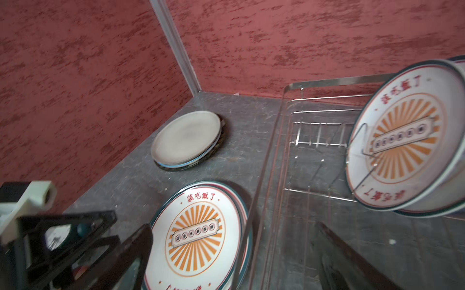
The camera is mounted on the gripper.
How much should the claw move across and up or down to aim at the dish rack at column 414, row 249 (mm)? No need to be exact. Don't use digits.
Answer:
Two hundred forty millimetres right, one hundred twenty-four millimetres down.
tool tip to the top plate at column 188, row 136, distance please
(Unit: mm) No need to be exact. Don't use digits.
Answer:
Four hundred eleven millimetres.
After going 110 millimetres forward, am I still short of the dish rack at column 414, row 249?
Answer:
Nope.
